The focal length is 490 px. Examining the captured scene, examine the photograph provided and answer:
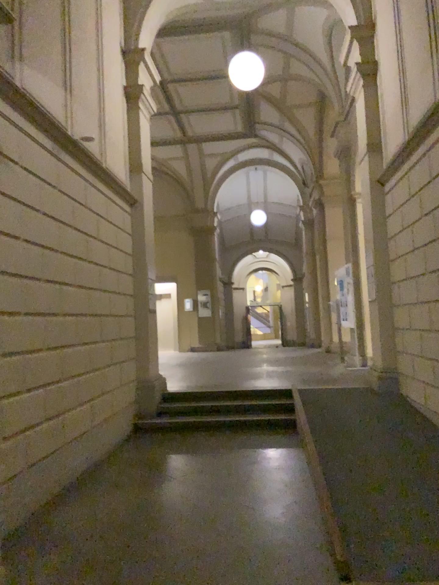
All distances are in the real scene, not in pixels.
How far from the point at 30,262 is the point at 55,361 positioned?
87 centimetres

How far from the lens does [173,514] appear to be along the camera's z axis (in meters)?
3.36

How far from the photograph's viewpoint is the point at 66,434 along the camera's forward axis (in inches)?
165

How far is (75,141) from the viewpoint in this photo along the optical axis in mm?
4730

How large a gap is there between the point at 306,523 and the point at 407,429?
1.74 metres

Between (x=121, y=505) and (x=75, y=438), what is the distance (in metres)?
1.02

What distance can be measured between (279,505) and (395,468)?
954mm

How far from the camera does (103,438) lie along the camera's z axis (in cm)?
499

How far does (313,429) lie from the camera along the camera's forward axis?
4.75 meters

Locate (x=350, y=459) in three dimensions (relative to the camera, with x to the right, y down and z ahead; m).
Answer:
(1.05, 1.38, 3.89)

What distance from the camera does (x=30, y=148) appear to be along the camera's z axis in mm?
3742

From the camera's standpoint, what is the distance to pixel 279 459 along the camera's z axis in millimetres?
4461

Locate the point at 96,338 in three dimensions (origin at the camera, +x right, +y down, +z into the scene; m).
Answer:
(-1.25, 0.53, 4.99)

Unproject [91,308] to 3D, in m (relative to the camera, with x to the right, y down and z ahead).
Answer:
(-1.27, 0.22, 4.88)

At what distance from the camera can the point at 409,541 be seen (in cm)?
272

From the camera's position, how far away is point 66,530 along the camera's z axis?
10.4 ft

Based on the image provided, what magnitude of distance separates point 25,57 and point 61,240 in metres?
1.48
